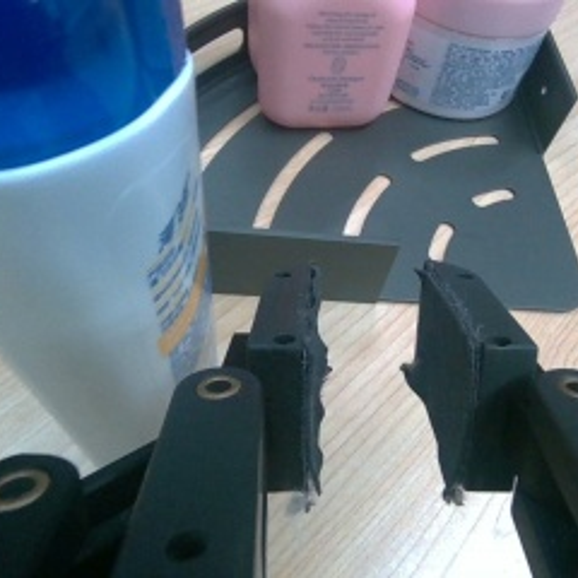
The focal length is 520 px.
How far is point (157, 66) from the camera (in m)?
0.06
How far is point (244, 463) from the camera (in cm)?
5.8
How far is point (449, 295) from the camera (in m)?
0.09
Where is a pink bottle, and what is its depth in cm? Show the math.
Location: (326, 42)
Edge pixels: (254, 63), (398, 63)
Size in pixels = 398 - 254 = 144 px
Real size ≈ 6.8 cm
Distance = focal length * real size / size in pixels = 520 * 6.8 / 144 = 24.6 cm
